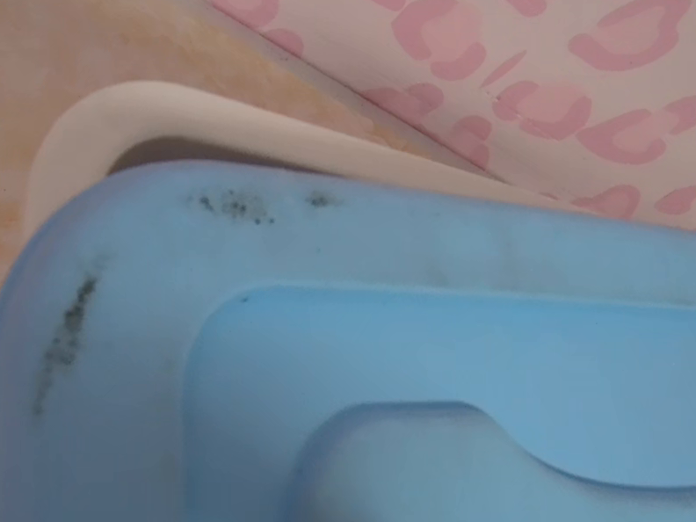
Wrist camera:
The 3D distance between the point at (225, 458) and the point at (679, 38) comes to 47.5 cm.
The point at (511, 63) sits 48.2 cm from the camera.
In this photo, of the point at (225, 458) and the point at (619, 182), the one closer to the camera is the point at (225, 458).
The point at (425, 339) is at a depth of 11.5 cm.
